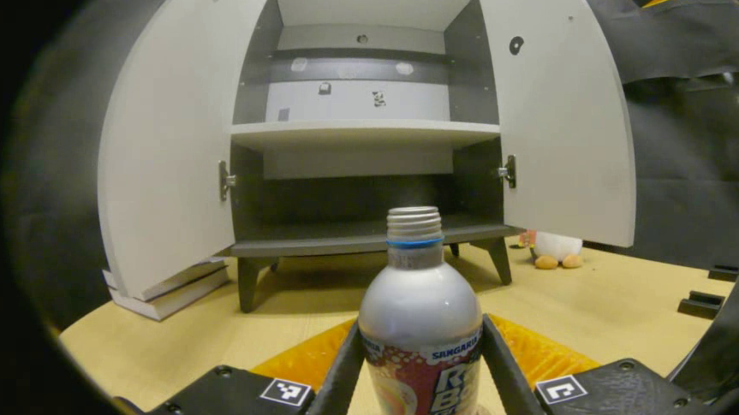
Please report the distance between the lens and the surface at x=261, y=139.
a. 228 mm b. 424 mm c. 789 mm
b
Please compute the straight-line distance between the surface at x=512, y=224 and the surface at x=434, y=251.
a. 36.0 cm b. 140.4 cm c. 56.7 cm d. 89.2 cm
a
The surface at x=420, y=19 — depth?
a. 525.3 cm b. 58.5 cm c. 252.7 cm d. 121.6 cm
b
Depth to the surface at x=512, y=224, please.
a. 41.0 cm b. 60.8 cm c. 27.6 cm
a
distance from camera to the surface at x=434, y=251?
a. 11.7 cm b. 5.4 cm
a
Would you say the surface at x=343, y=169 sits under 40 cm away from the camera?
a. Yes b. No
b
